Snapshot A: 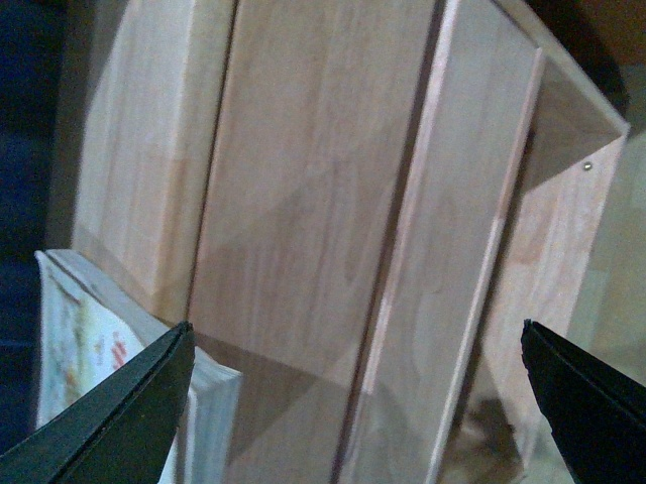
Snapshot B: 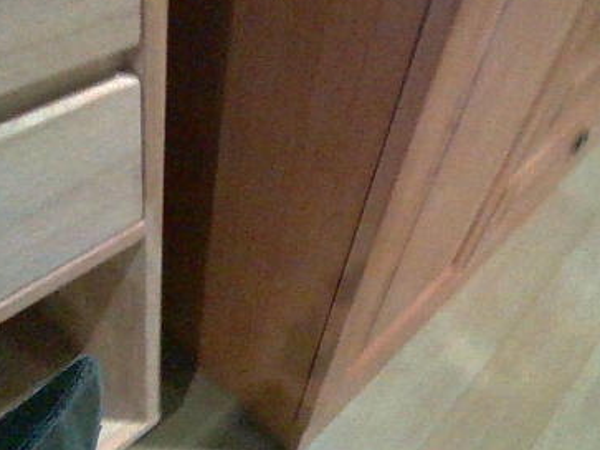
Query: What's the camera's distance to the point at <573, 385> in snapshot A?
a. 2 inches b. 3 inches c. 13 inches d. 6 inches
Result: b
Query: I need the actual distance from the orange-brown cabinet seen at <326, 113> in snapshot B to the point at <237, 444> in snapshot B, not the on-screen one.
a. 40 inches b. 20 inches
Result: b
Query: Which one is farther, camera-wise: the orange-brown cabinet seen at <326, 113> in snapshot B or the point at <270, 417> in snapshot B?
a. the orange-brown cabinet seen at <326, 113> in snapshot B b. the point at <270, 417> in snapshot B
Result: b
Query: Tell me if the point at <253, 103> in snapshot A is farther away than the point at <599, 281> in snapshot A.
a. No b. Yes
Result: a
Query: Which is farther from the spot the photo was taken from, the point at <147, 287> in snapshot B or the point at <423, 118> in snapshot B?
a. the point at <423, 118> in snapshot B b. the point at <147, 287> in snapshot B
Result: b
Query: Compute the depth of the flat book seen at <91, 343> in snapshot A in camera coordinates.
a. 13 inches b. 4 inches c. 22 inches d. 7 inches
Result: d
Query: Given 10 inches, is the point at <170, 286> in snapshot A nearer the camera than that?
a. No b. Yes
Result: b
